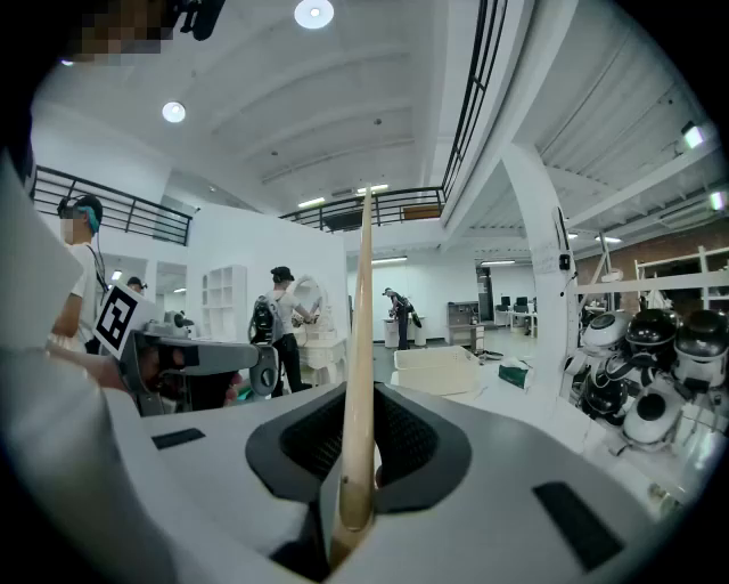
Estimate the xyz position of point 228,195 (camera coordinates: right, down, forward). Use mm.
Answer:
(-4751, -3544, 4536)

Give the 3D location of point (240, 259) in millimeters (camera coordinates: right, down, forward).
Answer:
(-2011, -615, 2407)

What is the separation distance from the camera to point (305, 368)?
1884 mm

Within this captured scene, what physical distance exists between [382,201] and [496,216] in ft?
8.083

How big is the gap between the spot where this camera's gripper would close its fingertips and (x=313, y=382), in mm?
2047

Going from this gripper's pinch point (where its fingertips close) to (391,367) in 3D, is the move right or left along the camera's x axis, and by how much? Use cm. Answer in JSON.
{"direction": "right", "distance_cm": 48.1}

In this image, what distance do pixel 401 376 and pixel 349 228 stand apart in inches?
153.37

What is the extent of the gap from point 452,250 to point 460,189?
263.2 centimetres

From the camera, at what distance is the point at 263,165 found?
431.7 cm

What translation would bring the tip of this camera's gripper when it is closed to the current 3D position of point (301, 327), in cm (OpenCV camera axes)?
(-82.1, 34.4, 204.0)

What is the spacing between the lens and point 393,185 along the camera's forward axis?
5.926 meters

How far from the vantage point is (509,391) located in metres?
0.535

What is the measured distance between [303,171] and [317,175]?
1.651 ft

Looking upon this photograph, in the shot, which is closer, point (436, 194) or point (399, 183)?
point (436, 194)

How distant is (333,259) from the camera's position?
7.121 ft

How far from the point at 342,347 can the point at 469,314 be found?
3811 mm

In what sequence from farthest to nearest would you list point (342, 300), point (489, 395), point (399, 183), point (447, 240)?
point (399, 183) → point (447, 240) → point (342, 300) → point (489, 395)

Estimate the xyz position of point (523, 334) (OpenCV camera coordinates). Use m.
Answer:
(5.191, 1.223, 4.394)

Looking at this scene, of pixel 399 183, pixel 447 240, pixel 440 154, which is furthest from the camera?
pixel 399 183

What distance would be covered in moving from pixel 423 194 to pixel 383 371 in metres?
4.132

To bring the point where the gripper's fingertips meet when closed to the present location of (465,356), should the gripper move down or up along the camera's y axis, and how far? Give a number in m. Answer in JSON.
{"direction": "down", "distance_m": 0.239}

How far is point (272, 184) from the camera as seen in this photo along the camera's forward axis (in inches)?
207.69

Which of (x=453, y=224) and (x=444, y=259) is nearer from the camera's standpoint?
(x=453, y=224)

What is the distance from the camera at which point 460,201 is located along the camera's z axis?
7.199 feet

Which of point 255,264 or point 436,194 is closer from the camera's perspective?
point 255,264

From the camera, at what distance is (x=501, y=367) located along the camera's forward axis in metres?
0.658

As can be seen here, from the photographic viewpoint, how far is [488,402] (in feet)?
1.695
